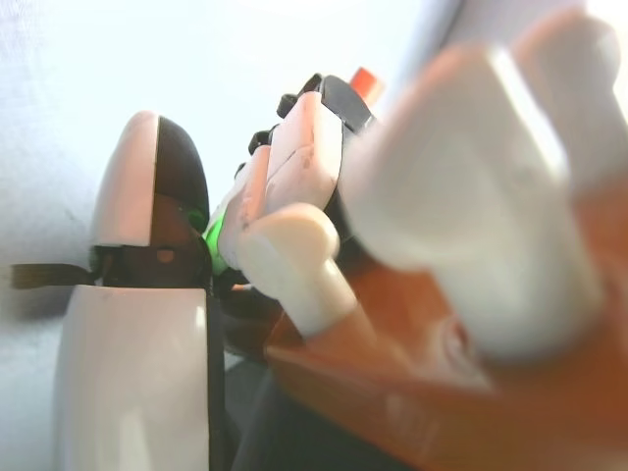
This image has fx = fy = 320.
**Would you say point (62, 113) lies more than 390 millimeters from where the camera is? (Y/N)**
N

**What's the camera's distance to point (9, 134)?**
146 millimeters.

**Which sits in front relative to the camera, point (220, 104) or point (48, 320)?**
Point (220, 104) is nearer.

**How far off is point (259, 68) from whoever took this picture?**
Roughly 217 millimeters.

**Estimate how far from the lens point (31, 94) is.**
Roughly 142 millimeters from the viewpoint.

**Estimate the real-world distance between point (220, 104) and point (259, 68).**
Estimated: 36 millimeters.

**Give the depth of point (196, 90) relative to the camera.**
I'd estimate 197 millimeters.

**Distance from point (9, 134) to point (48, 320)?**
About 166 millimeters.

